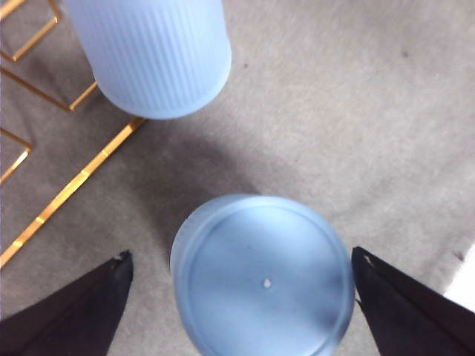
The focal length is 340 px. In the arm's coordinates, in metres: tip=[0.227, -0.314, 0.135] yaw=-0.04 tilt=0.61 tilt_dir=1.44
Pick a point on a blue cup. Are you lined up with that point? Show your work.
Blue cup: at (159, 53)
Going straight down, the gripper lands at: (245, 259)
Gap right in the picture: about -0.038 m
Gap up in the picture: about 0.090 m
Picture right, in the arm's axes = (cos(yaw), sin(yaw)) = (cos(-0.04), sin(-0.04)) = (0.999, -0.040)
Picture up, in the arm's axes = (-sin(yaw), cos(yaw)) = (0.040, 0.999)
Move = gap right * picture right + gap up * picture up = -0.038 * (0.999, -0.040) + 0.090 * (0.040, 0.999) = (-0.034, 0.091) m
Target = tip + move = (0.227, -0.314) + (-0.034, 0.091) = (0.193, -0.223) m
Distance to move = sqrt((-0.034)^2 + 0.091^2) = 0.097 m
Lined up (within 0.02 m)? 0.097 >= 0.02, so no
